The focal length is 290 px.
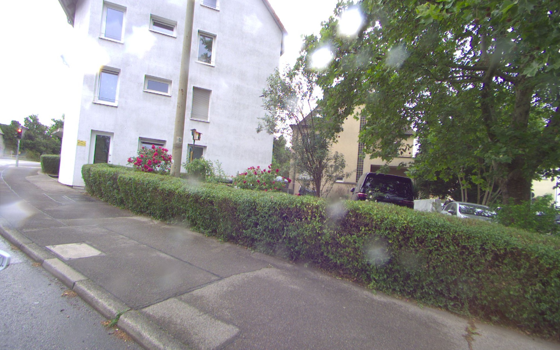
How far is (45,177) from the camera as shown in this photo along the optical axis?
616 inches

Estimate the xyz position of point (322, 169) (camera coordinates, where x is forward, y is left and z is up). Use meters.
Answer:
(7.77, -1.11, 0.36)

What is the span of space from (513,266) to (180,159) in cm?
734

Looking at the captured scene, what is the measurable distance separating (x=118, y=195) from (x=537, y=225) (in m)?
9.65

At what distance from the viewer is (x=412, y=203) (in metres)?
9.25

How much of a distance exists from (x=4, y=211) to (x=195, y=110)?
29.6ft

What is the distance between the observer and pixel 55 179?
616 inches

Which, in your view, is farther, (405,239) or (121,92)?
(121,92)

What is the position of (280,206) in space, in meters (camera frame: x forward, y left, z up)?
(4.81, 0.01, -0.38)

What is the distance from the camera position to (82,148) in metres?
12.2

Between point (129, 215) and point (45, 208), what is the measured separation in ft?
6.84

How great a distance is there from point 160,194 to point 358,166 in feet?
72.1

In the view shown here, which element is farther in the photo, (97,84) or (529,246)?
(97,84)

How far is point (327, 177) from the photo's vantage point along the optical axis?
283 inches

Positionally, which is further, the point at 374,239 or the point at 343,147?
the point at 343,147

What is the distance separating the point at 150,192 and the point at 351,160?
21.6m

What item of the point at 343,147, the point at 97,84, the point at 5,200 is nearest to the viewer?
the point at 5,200

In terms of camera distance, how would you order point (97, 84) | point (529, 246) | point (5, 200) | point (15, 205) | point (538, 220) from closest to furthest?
point (529, 246) < point (538, 220) < point (15, 205) < point (5, 200) < point (97, 84)

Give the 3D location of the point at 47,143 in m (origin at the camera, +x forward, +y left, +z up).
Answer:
(65.15, 52.85, 8.45)

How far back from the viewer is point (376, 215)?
382cm

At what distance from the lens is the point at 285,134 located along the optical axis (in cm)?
712

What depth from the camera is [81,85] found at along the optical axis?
40.2ft

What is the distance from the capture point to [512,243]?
119 inches
